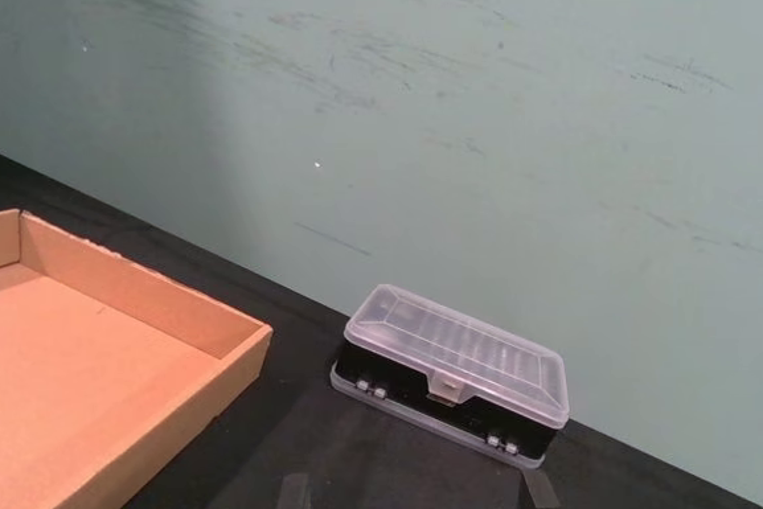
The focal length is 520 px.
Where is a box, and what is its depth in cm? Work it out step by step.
Position in the image: (470, 381)
Edge pixels: (346, 330), (565, 422)
Span in the image = sqrt((565 - 346)^2 + (422 - 330)^2) = 238 px
Actual span: about 15.1 cm
Depth = focal length * actual span / span in the image = 520 * 15.1 / 238 = 33.0 cm
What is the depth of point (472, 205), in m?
0.656
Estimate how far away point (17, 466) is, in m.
0.236
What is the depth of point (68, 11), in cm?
75.8
